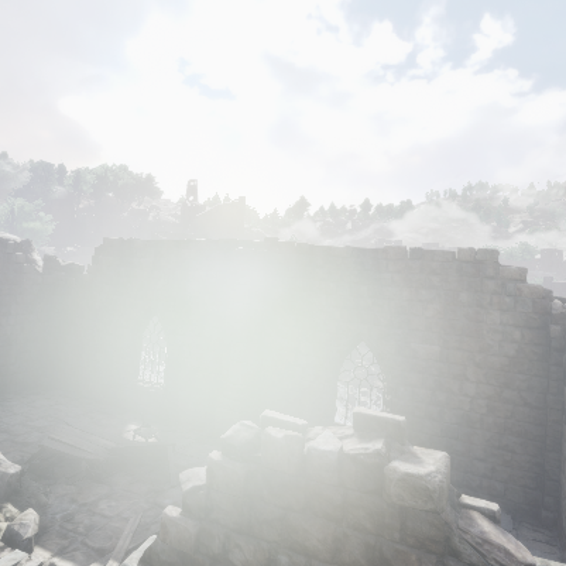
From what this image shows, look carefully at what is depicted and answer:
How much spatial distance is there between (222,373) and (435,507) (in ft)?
40.0

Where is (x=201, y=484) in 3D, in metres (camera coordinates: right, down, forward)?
(-1.06, 2.52, 5.90)

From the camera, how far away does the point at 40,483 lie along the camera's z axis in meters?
11.8

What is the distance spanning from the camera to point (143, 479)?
41.2ft

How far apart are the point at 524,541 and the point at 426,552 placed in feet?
29.3

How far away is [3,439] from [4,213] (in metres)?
58.3

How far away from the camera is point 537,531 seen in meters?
12.5

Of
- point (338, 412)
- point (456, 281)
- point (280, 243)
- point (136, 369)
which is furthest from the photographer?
point (338, 412)

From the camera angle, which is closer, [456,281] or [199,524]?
[199,524]

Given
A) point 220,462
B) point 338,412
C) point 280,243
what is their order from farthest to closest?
point 338,412 > point 280,243 > point 220,462

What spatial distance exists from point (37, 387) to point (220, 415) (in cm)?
928

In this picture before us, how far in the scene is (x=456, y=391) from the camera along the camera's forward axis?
13824mm

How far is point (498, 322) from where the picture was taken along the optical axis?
13457 millimetres

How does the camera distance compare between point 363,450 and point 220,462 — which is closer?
point 363,450

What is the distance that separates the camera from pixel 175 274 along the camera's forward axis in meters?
17.4

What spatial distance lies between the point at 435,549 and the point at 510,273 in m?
10.1

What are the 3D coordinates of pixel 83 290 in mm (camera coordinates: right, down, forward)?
(-8847, 305, 19324)

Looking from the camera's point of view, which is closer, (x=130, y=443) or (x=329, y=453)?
(x=329, y=453)

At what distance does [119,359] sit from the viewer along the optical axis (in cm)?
1848

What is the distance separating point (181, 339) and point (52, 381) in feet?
23.5

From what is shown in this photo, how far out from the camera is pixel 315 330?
50.5 ft

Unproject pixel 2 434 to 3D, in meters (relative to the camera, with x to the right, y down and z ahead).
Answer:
(-9.23, 4.92, 14.51)

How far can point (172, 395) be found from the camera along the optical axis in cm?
1751
